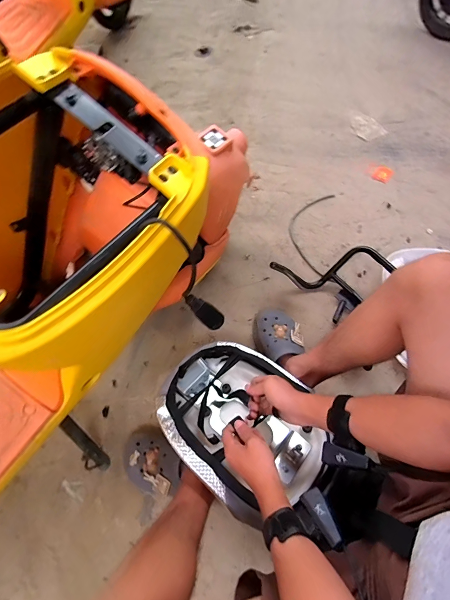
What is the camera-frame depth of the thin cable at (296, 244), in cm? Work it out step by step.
Edges: (330, 194), (317, 276)
True span parallel to the image plane ≈ 25.6 cm
Span in pixels = sqrt((330 - 317)^2 + (276 - 194)^2) = 83 px
Focal length ≈ 320 px
Distance from the camera = focal length * true span / span in pixels = 320 * 25.6 / 83 = 98.7 cm
